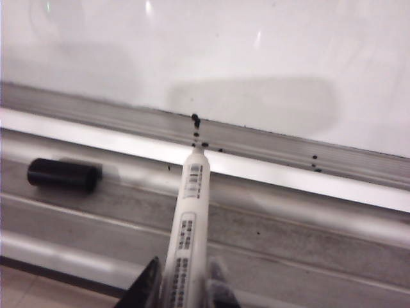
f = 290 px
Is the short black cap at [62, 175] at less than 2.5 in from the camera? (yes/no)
No.
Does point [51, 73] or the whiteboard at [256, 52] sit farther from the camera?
Point [51, 73].
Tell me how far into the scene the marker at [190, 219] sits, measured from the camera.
12.1 cm.
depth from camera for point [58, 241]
13.6 cm.
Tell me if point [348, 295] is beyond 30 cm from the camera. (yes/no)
No.
